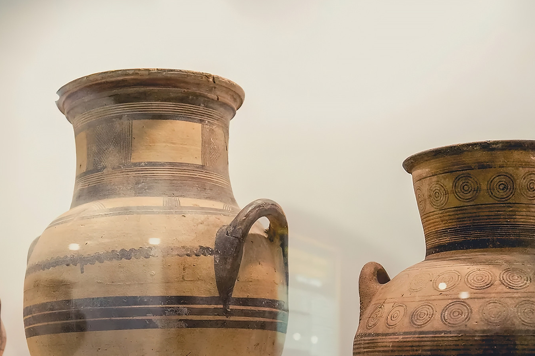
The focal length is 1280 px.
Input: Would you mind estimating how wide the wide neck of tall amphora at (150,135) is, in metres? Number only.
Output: 0.22
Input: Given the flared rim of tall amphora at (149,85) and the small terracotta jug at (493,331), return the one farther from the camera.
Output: flared rim of tall amphora
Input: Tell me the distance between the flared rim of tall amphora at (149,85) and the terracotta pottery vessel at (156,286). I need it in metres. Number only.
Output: 0.31
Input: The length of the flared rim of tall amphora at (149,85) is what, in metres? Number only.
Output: 0.27
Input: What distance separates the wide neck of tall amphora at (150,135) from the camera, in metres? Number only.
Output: 1.87
